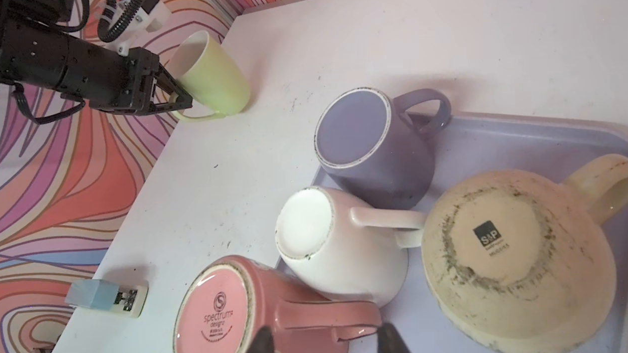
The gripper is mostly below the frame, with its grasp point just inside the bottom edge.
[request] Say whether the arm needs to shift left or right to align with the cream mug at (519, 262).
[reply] Right.
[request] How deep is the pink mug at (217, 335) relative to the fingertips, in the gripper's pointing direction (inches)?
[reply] About 3.5 inches.
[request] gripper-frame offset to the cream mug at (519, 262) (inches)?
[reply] Right: 4.0 inches / down: 1.4 inches / forward: 2.5 inches.
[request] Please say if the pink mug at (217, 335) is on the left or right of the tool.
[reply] Left.
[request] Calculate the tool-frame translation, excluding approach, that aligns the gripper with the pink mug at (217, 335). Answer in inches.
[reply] Left: 2.6 inches / down: 4.6 inches.
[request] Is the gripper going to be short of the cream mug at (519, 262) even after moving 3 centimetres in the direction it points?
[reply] Yes.
